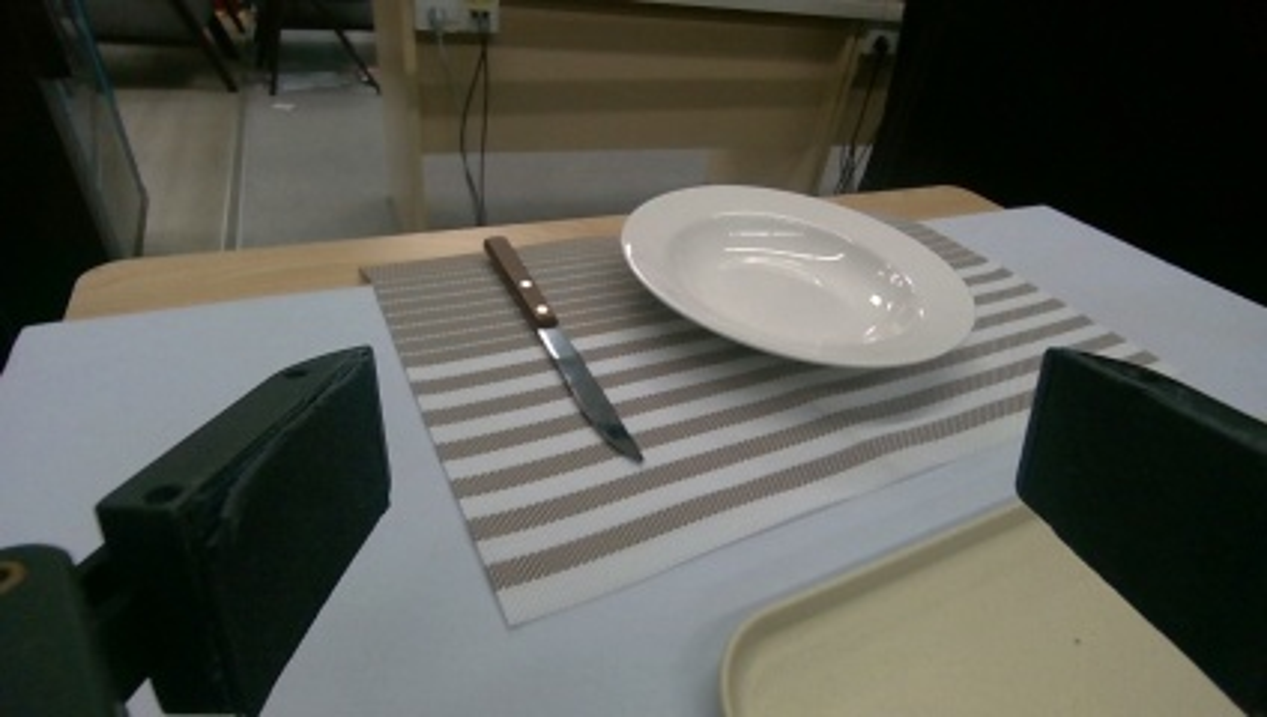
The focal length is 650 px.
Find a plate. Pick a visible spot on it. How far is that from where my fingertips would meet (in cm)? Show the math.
Where the fingertips would meet: pixel (691, 370), depth ~ 11.2 cm
Plate: pixel (790, 273), depth ~ 44.1 cm
Ahead = object depth - fingertip depth = 44.1 - 11.2 = 32.9 cm
Right of the fingertips ~ 9.6 cm
Down from the fingertips ~ -6.0 cm
Distance = sqrt(ahead**2 + right**2 + down**2) = sqrt(32.9**2 + 9.6**2 + (-6.0)**2) = 34.8 cm
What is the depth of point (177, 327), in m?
0.33
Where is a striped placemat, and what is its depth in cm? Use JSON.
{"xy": [772, 434], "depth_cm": 31.6}
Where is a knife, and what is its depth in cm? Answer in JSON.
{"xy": [587, 392], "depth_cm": 32.0}
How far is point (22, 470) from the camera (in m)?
0.25
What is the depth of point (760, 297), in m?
0.41
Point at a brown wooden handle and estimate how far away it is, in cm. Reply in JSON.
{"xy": [509, 264], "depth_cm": 39.9}
